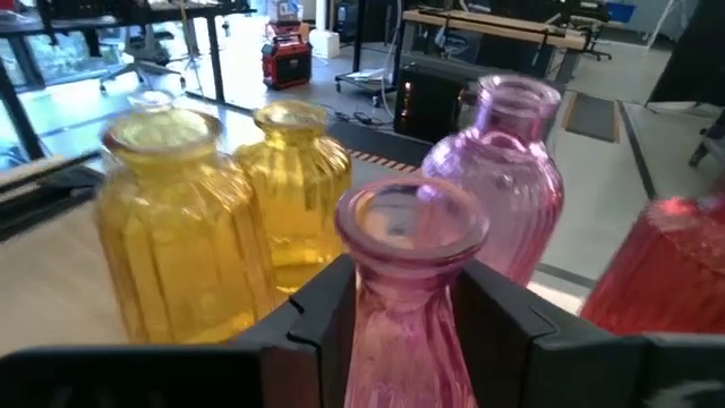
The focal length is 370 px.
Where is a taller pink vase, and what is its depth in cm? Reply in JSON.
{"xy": [515, 170], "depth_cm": 13.7}
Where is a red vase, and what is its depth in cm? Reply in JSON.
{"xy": [670, 272], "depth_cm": 13.6}
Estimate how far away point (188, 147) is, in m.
0.12
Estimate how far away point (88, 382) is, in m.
0.04
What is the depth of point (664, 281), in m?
0.14
